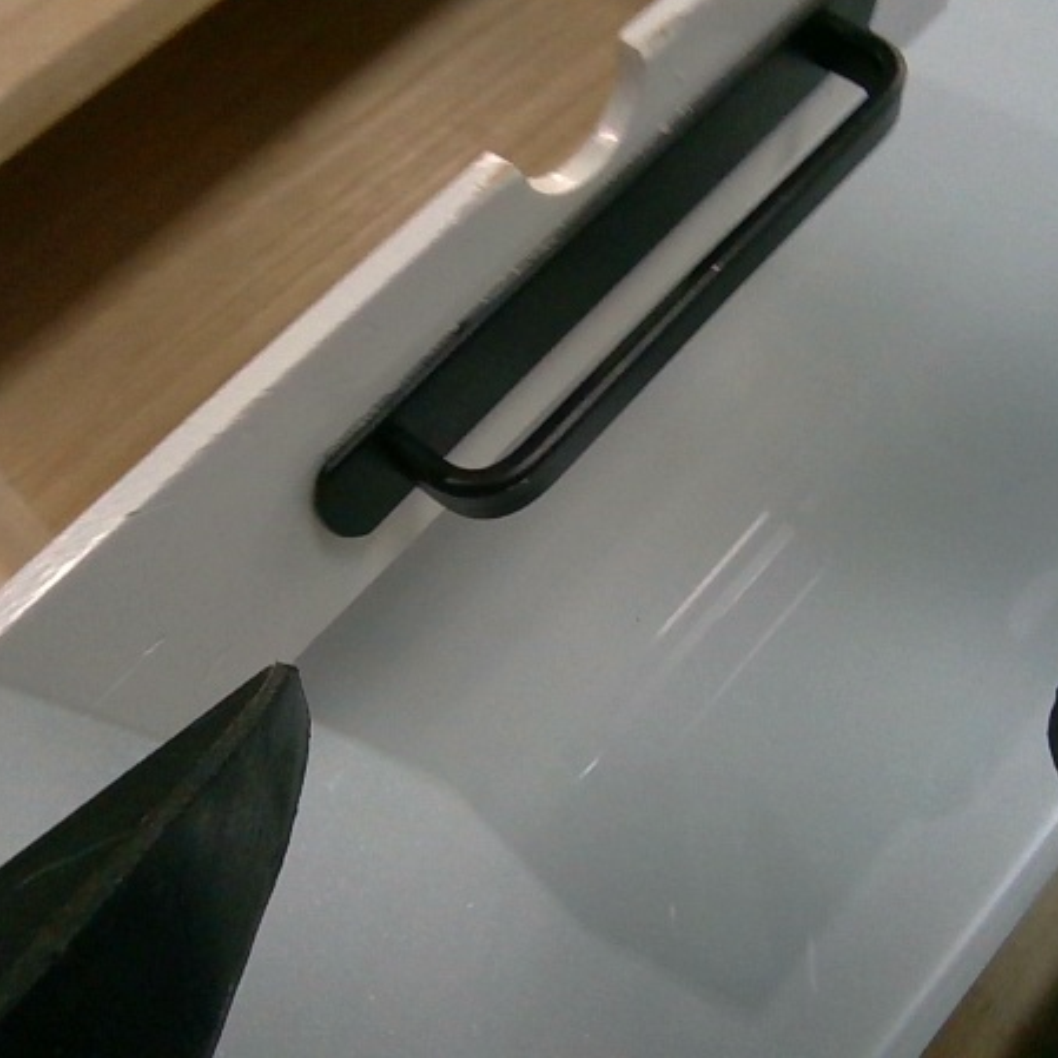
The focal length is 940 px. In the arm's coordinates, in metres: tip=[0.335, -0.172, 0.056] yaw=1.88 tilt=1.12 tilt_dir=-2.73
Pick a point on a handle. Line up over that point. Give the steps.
Handle: pixel (397, 458)
Spot straight below the gripper: (748, 980)
Gap right in the image ≈ -0.063 m
Gap up in the image ≈ 0.083 m
Image right, in the arm's axes = (cos(yaw), sin(yaw)) = (cos(1.88), sin(1.88)) = (-0.304, 0.953)
Image up, in the arm's axes = (-sin(yaw), cos(yaw)) = (-0.953, -0.304)
Move = gap right * image right + gap up * image up = -0.063 * (-0.304, 0.953) + 0.083 * (-0.953, -0.304) = (-0.060, -0.085) m
New position = tip + move = (0.335, -0.172) + (-0.060, -0.085) = (0.275, -0.257) m
Distance to move = sqrt((-0.060)^2 + (-0.085)^2) = 0.104 m
Lined up before the move (within 0.02 m)? 0.104 >= 0.02, so no
